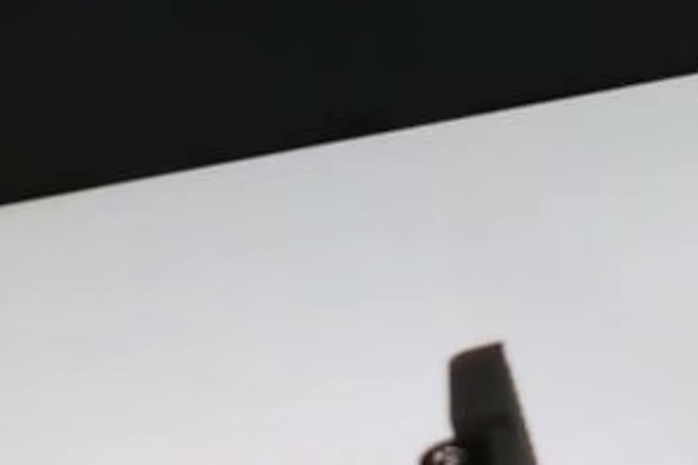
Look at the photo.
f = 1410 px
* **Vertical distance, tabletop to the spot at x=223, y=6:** 69 mm
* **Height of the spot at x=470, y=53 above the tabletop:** 29 mm
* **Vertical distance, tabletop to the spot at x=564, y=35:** 28 mm
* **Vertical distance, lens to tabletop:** 198 mm
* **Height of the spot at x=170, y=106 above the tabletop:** 32 mm
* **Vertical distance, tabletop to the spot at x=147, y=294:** 0 mm
